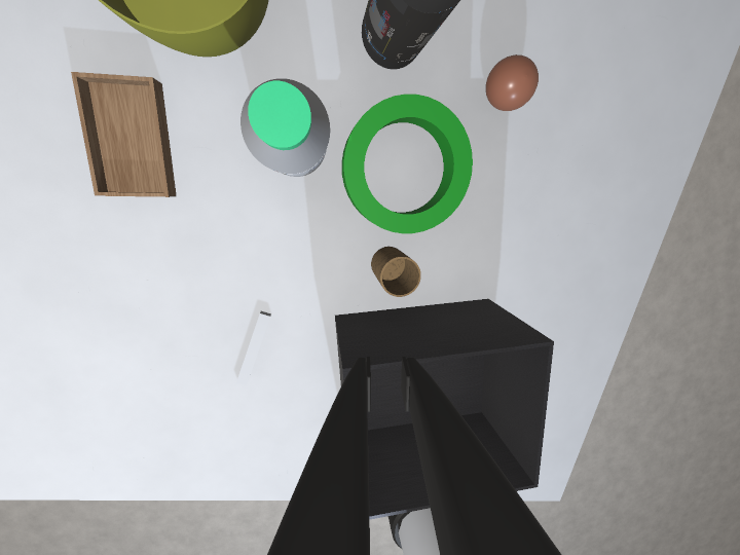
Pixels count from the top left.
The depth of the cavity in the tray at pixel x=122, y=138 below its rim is 13 mm.
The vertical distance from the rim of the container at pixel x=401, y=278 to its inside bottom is 44 mm.
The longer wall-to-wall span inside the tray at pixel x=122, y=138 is 77 mm.
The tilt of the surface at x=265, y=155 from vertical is 29°.
